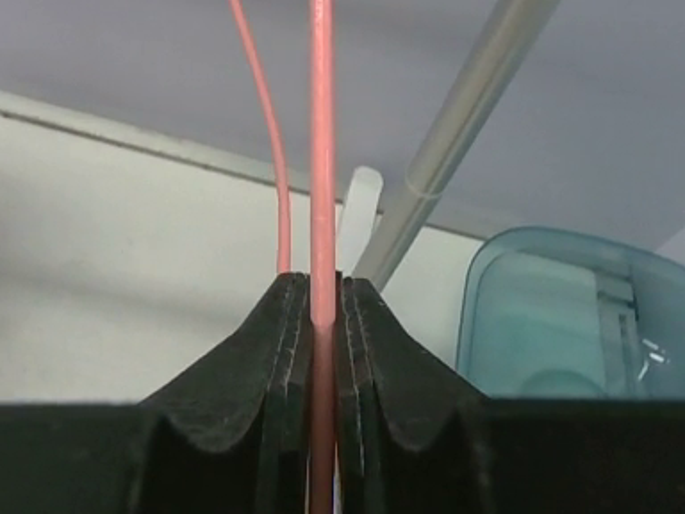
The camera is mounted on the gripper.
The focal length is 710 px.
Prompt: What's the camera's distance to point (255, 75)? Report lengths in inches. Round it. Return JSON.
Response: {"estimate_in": 22}

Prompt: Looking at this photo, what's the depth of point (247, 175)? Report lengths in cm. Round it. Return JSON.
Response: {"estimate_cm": 66}

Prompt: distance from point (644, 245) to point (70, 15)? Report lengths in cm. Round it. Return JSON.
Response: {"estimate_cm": 59}

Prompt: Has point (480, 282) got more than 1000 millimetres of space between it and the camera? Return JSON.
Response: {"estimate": false}

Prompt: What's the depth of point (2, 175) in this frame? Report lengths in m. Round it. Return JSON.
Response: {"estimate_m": 0.59}

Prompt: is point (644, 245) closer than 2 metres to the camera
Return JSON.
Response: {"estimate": true}

